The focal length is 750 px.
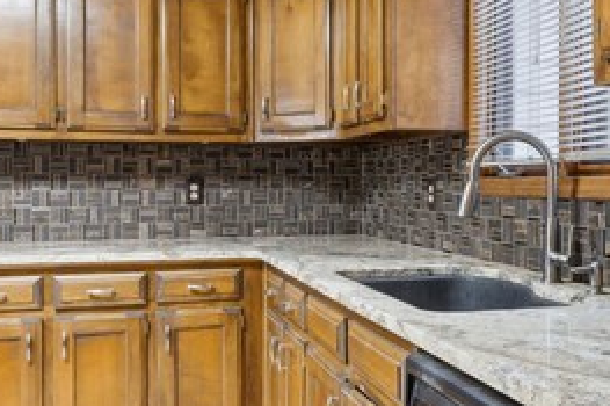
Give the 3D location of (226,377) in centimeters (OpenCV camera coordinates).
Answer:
(-31, 71, 307)

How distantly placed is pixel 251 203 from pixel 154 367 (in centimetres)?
103

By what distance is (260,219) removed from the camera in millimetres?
3756

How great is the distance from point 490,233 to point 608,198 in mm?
686

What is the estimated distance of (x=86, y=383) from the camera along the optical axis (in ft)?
9.67

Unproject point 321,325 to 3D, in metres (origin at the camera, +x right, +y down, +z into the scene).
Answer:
(0.05, 0.36, 2.16)

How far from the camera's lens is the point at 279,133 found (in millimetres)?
3406

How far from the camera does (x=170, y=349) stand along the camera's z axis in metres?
3.02

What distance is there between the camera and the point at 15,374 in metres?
2.87

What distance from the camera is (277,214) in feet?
12.4

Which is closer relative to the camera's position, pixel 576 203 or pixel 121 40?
pixel 576 203

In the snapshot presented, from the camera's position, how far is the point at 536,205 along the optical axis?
2231mm

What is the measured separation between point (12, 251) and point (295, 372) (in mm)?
1331

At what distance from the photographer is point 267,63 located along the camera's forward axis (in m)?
3.42

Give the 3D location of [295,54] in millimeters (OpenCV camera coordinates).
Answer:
(-31, -659, 3376)

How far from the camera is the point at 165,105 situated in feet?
11.1

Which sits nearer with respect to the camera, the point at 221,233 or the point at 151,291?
the point at 151,291

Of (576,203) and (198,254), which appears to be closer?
(576,203)

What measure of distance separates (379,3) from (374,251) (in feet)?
3.13

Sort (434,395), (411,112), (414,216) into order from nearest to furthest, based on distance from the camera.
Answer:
(434,395) < (411,112) < (414,216)

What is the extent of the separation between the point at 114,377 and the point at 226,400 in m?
0.45

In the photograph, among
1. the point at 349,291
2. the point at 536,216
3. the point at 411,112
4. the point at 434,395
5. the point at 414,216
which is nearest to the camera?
the point at 434,395

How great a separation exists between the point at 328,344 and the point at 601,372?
112cm
